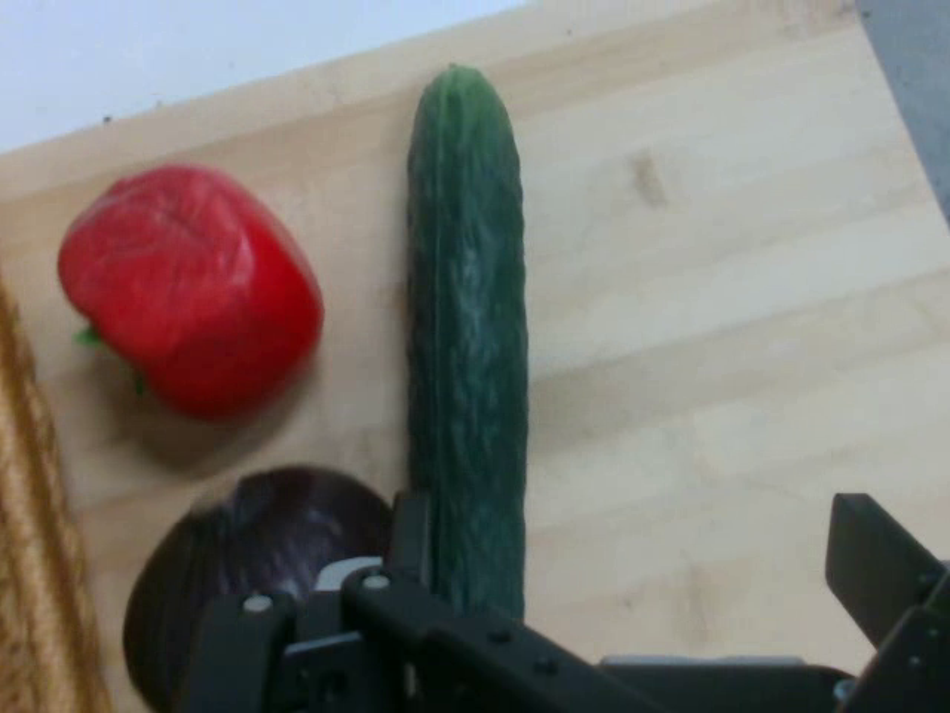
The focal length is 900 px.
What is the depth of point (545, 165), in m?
0.332
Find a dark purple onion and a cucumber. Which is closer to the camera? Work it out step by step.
Dark purple onion: pixel (260, 572), depth ~ 23.2 cm
Cucumber: pixel (466, 340), depth ~ 27.5 cm
Comparison: 23.2 < 27.5
Answer: dark purple onion
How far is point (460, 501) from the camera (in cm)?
26.7
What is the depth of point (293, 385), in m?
0.318
